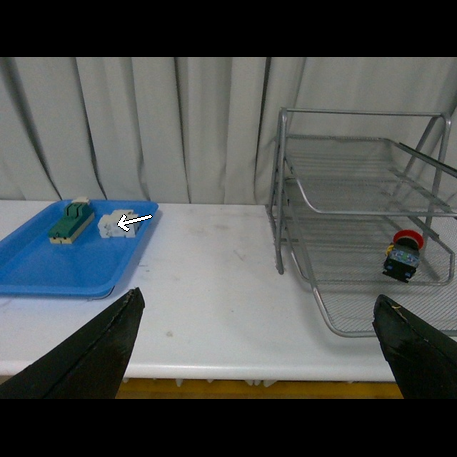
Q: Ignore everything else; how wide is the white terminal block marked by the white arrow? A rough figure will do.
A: Close to 85 millimetres.
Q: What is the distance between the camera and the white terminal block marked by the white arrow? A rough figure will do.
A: Looks like 605 millimetres.
